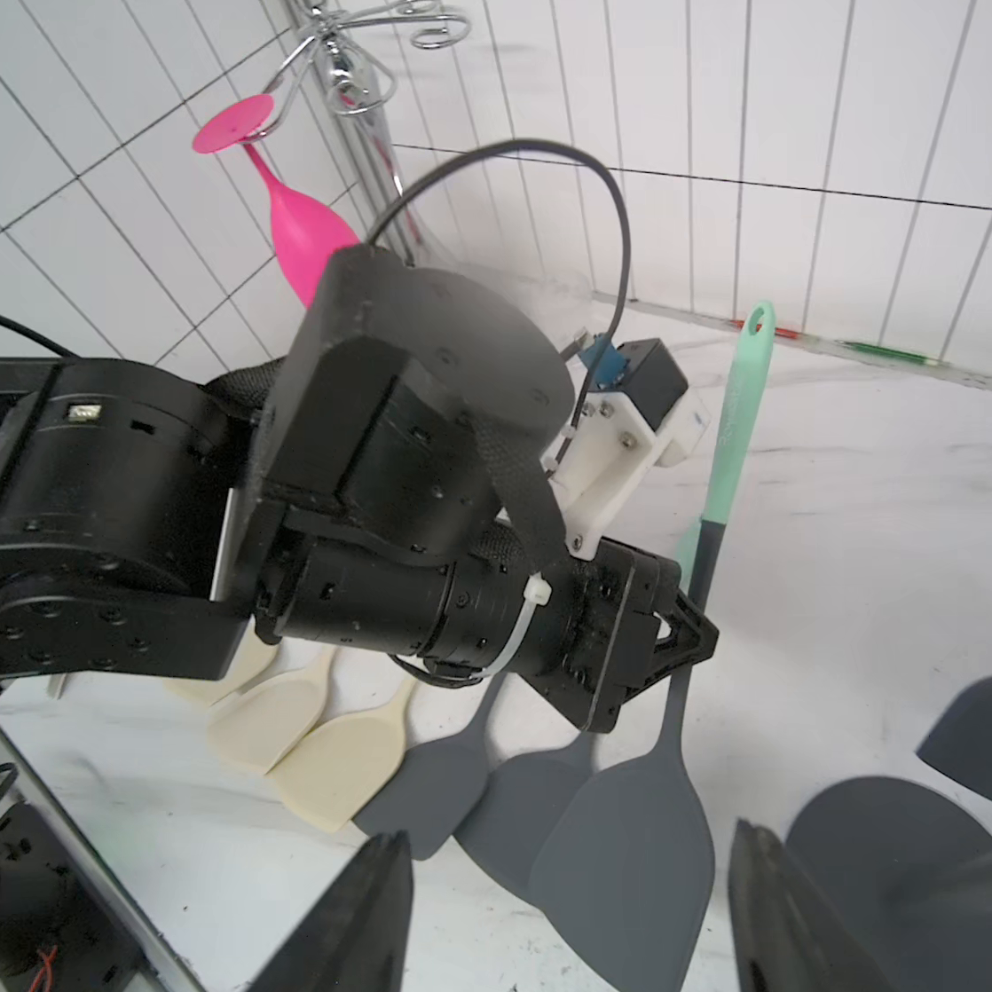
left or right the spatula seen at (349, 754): left
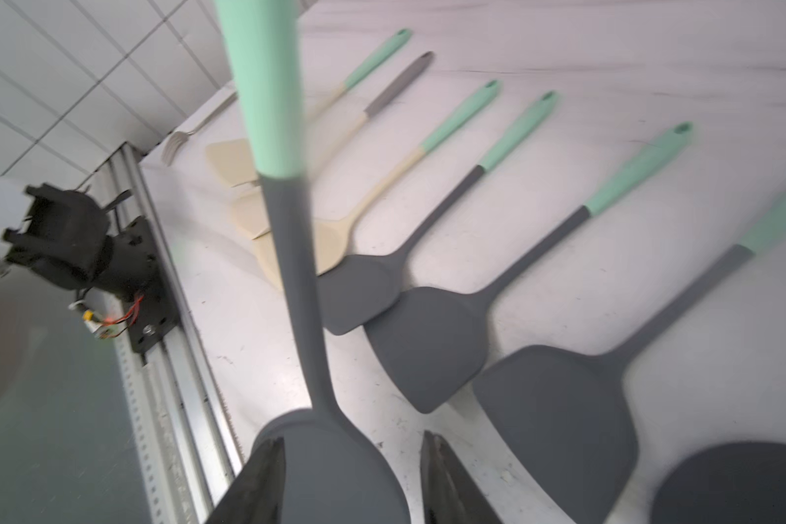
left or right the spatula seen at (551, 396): right
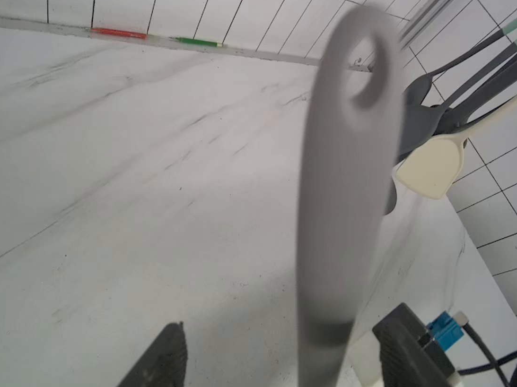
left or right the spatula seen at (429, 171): right
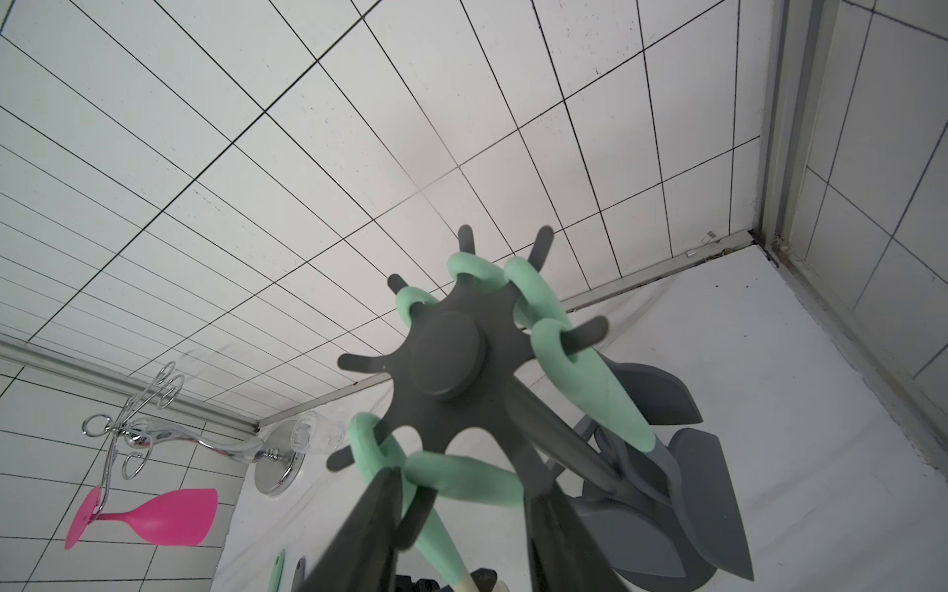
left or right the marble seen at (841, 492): right
